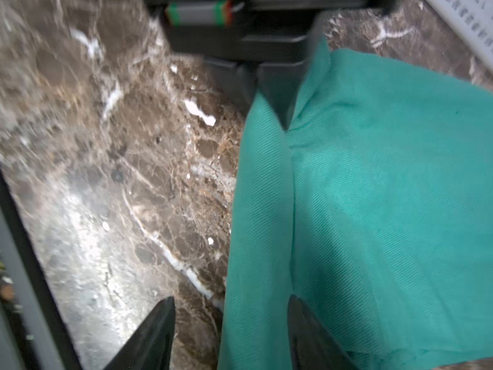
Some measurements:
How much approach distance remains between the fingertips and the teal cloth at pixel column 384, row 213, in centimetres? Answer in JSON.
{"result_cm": 7.5}
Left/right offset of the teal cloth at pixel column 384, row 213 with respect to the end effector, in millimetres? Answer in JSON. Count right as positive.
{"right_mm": 119}
